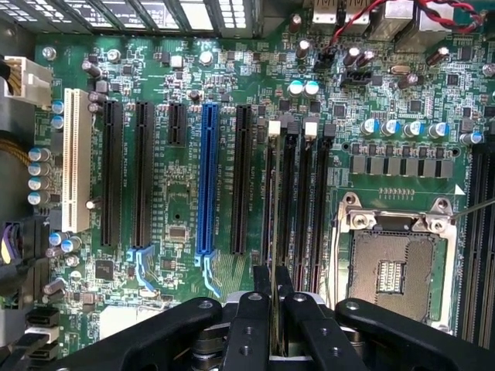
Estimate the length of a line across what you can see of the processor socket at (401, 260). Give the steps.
True span ≈ 7.6 cm
Endpoints: (332, 256), (454, 264)
Apparent span = √((454 - 332)² + (264 - 256)²) = 122 px
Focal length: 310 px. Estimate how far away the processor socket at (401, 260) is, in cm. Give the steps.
Distance from the camera = focal length · true span / apparent span = 310 · 7.6 / 122 = 19.3 cm
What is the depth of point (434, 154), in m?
0.184
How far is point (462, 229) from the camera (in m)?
0.186
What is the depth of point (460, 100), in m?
0.181
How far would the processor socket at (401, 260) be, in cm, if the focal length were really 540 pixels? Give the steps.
Distance from the camera = focal length · true span / apparent span = 540 · 7.6 / 122 = 33.6 cm
